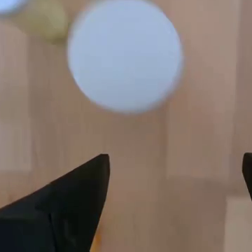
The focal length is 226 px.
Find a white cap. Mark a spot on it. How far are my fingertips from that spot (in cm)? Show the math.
Where the fingertips would meet: at (178, 163), depth: about 10.9 cm
White cap: at (124, 64), depth: about 8.9 cm
Ahead = object depth - fingertip depth = 8.9 - 10.9 = -2.0 cm
Right of the fingertips: about -2.3 cm
Down from the fingertips: about -4.2 cm
Total distance = sqrt(ahead^2 + right^2 + down^2) = sqrt((-2.0)^2 + (-2.3)^2 + (-4.2)^2) = 5.2 cm
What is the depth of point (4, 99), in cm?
15.5
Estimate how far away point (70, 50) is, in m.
0.09
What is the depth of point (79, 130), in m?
0.16
